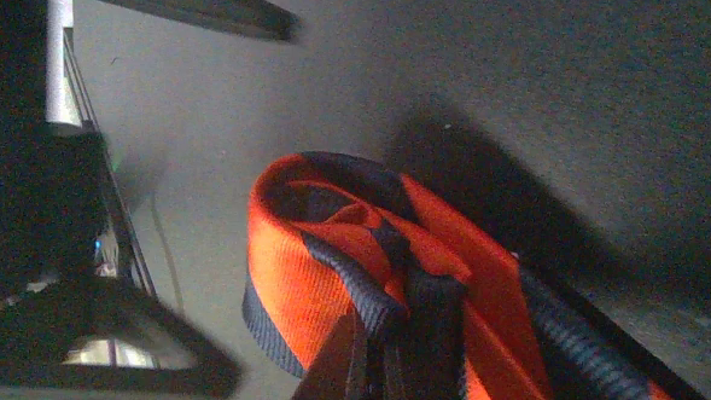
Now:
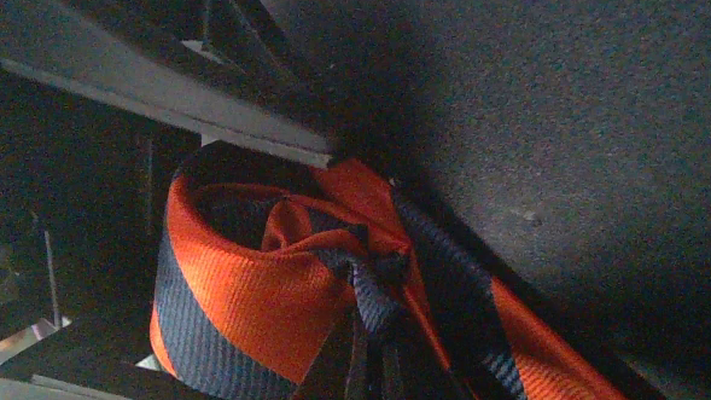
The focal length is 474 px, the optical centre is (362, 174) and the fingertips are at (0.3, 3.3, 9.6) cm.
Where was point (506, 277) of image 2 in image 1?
[669, 384]
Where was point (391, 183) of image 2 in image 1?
[514, 255]
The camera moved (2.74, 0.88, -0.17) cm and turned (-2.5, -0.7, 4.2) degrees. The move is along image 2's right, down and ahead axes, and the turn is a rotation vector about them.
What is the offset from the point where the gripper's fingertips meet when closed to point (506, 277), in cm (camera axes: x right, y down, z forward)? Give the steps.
In image 1: (669, 384)
Lens distortion: small
Corrected for the turn = (669, 384) rotated by (2.5, 0.7, -4.2) degrees = (686, 338)
Disparity in x = 686 - 506 = 180 px
Pixels from centre = 686 - 362 = 324 px
Depth = (focal length * move right - pixels from centre * move ahead) / disparity = (474 * 2.74 - 324 * (-0.17)) / 180 = (1298.76 - (-55.08)) / 180 = 1353.84 / 180 = 7.5 cm
Right of the camera = (x - centre x) * depth / focal length = (506 - 362) * 7.5 / 474 = 2.3 cm
Down from the camera = (y - centre y) * depth / focal length = (277 - 174) * 7.5 / 474 = 1.6 cm
From the fingertips = (right, down, depth) - fingertips = (2.3, 1.6, 7.5) - (0.3, 3.3, 9.6) = (2.0, -1.7, -2.1) cm
Would closing now pinch that exact spot? no
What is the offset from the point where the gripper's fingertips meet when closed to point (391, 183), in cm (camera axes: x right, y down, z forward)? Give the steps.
In image 1: (514, 255)
Lens distortion: small
Corrected for the turn = (514, 255) rotated by (2.5, 0.7, -4.2) degrees = (524, 223)
Disparity in x = 524 - 391 = 133 px
Pixels from centre = 524 - 362 = 162 px
Depth = (focal length * move right - pixels from centre * move ahead) / disparity = (474 * 2.74 - 162 * (-0.17)) / 133 = (1298.76 - (-27.54)) / 133 = 1326.3 / 133 = 10.0 cm
Right of the camera = (x - centre x) * depth / focal length = (391 - 362) * 10.0 / 474 = 0.6 cm
Down from the camera = (y - centre y) * depth / focal length = (183 - 174) * 10.0 / 474 = 0.2 cm
From the fingertips = (right, down, depth) - fingertips = (0.6, 0.2, 10.0) - (0.3, 3.3, 9.6) = (0.3, -3.1, 0.4) cm
Would closing now pinch that exact spot? no
